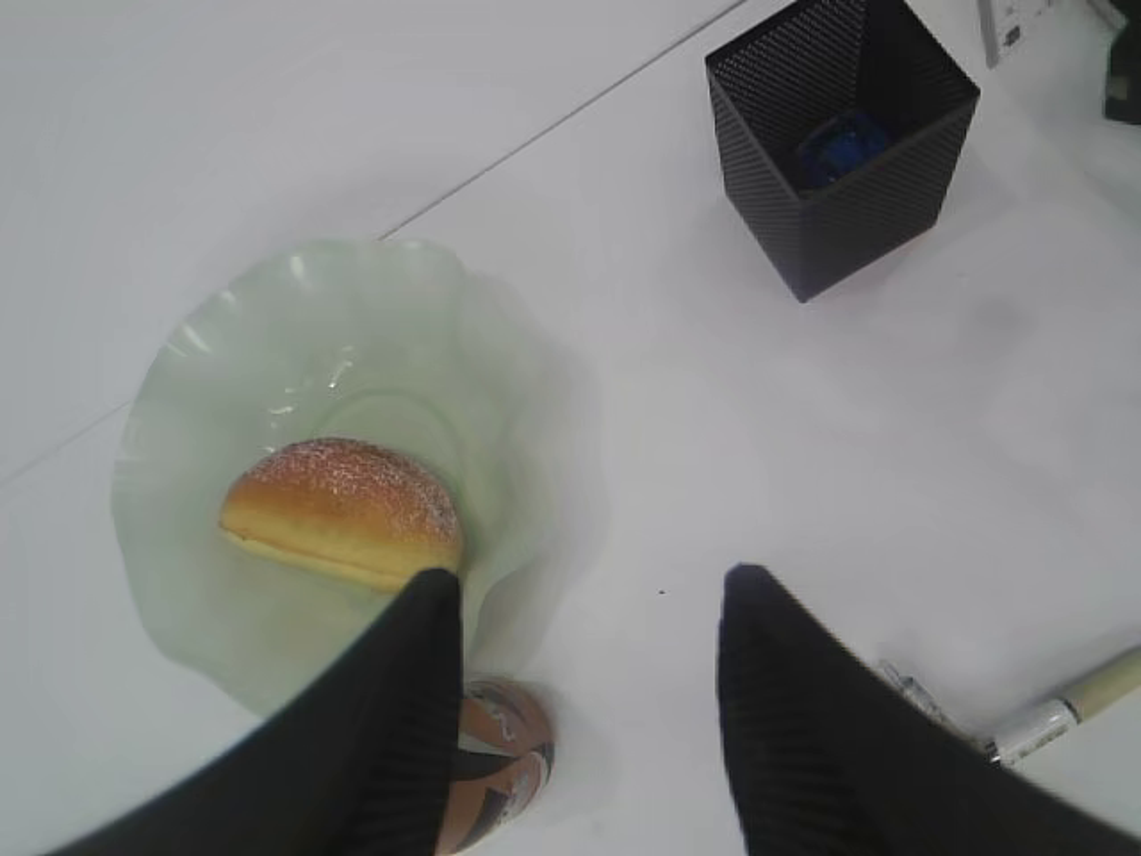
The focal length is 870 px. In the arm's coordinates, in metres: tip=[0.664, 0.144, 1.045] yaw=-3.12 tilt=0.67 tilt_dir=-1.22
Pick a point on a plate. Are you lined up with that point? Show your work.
Plate: pixel (366, 339)
Where the gripper would land if lowered straight down: (738, 635)
Error right in the image: about -0.179 m
Error up in the image: about 0.144 m
Image right, in the arm's axes = (cos(yaw), sin(yaw)) = (cos(-3.12), sin(-3.12)) = (-1.000, -0.022)
Image up, in the arm's axes = (-sin(yaw), cos(yaw)) = (0.022, -1.000)
Move = error right * image right + error up * image up = -0.179 * (-1.000, -0.022) + 0.144 * (0.022, -1.000) = (0.182, -0.140) m
Goal = tip + move = (0.664, 0.144) + (0.182, -0.140) = (0.846, 0.004) m
Length of the move = sqrt(0.182^2 + (-0.140)^2) = 0.230 m
Lined up (within 0.02 m)? 0.230 >= 0.02, so no
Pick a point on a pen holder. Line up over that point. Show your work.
Pen holder: pixel (842, 106)
Where the gripper would land if lowered straight down: (738, 635)
Error right in the image: about 0.059 m
Error up in the image: about 0.239 m
Image right, in the arm's axes = (cos(yaw), sin(yaw)) = (cos(-3.12), sin(-3.12)) = (-1.000, -0.022)
Image up, in the arm's axes = (-sin(yaw), cos(yaw)) = (0.022, -1.000)
Move = error right * image right + error up * image up = 0.059 * (-1.000, -0.022) + 0.239 * (0.022, -1.000) = (-0.054, -0.240) m
Goal = tip + move = (0.664, 0.144) + (-0.054, -0.240) = (0.610, -0.096) m
Length of the move = sqrt((-0.054)^2 + (-0.240)^2) = 0.246 m
Already lined up (within 0.02 m)? 0.246 >= 0.02, so no
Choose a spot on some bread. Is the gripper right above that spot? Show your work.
Bread: pixel (346, 509)
Where the gripper would land if lowered straight down: (738, 635)
Error right in the image: about -0.158 m
Error up in the image: about 0.051 m
Image right, in the arm's axes = (cos(yaw), sin(yaw)) = (cos(-3.12), sin(-3.12)) = (-1.000, -0.022)
Image up, in the arm's axes = (-sin(yaw), cos(yaw)) = (0.022, -1.000)
Move = error right * image right + error up * image up = -0.158 * (-1.000, -0.022) + 0.051 * (0.022, -1.000) = (0.159, -0.048) m
Goal = tip + move = (0.664, 0.144) + (0.159, -0.048) = (0.823, 0.096) m
Length of the move = sqrt(0.159^2 + (-0.048)^2) = 0.166 m
Lined up (within 0.02 m)? 0.166 >= 0.02, so no
